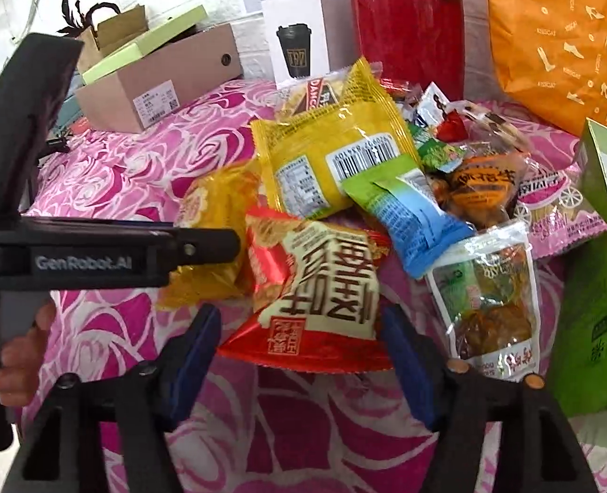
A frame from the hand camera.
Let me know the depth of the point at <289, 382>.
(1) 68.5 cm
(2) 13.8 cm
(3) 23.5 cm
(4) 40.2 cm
(2)
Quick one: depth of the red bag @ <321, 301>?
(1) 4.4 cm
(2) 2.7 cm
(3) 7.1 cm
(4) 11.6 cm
(4)
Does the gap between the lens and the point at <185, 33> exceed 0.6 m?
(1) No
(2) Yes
(1)
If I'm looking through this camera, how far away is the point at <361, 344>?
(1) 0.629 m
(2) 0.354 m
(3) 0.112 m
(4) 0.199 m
(3)
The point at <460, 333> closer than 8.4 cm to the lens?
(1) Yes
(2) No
(2)
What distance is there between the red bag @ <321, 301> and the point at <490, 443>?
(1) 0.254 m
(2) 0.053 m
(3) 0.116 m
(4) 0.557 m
(3)
